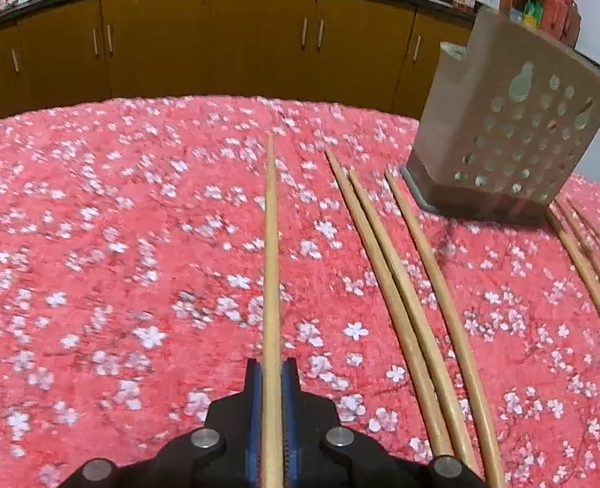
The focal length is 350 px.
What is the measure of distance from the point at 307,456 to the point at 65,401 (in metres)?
0.106

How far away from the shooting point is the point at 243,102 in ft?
1.025

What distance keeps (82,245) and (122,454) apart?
0.118 m

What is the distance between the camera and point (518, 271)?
206 millimetres

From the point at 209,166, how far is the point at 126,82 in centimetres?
122.4

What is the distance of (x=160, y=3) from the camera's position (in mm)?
944

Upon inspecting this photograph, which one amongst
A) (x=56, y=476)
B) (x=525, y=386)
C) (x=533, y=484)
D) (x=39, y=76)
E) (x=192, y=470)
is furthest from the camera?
(x=39, y=76)

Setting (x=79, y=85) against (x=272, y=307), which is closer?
(x=272, y=307)

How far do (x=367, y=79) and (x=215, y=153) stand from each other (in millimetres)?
1230

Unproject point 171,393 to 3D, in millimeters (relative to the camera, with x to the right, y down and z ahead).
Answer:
(-50, 58, 121)

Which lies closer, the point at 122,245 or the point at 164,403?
the point at 164,403

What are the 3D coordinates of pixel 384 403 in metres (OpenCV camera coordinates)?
(0.036, 0.065, 0.132)

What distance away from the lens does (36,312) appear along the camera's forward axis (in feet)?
0.438

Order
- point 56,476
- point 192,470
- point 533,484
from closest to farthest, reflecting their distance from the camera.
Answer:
point 192,470
point 56,476
point 533,484

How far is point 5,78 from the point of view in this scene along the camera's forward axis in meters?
0.942

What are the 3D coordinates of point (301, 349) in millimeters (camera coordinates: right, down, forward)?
(1, 45, 145)

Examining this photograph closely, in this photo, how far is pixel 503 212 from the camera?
0.238 m

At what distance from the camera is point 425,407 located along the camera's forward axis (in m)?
0.131

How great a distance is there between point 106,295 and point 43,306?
0.036 metres

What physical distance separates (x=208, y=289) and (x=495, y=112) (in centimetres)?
19.1

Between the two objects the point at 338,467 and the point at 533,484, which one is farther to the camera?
the point at 533,484

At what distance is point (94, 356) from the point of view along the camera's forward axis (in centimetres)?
12.5

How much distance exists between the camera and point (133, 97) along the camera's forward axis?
118.2 cm
